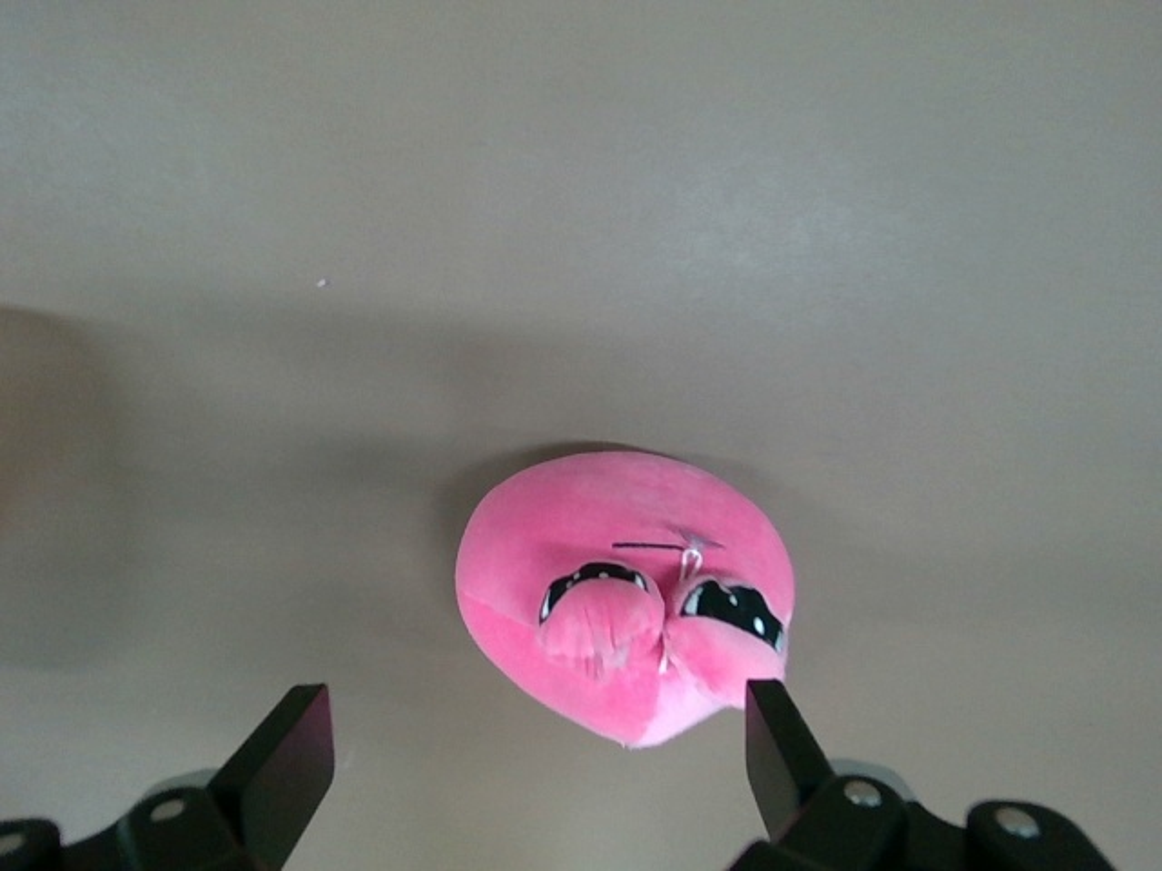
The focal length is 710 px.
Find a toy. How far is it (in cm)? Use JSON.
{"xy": [627, 588], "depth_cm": 29.5}
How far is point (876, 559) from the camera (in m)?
0.462
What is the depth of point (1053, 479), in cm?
44.6
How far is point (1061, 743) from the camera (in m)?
0.488
